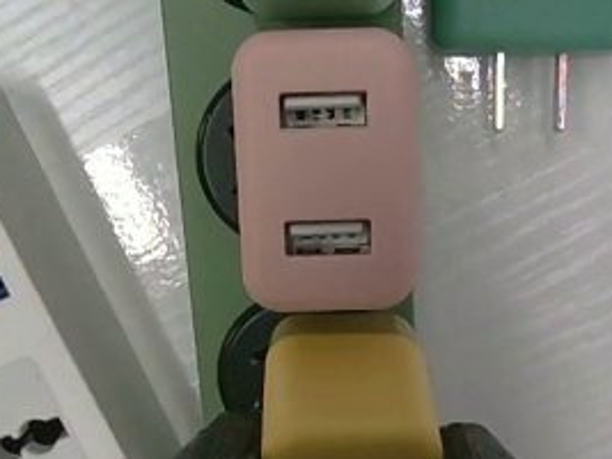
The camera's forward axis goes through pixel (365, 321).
Prompt: Suppose the camera sits at the origin with axes x right, y down, z forward. Where, in cm, is the larger pink adapter?
Response: [-0.6, -3.2, 12.7]

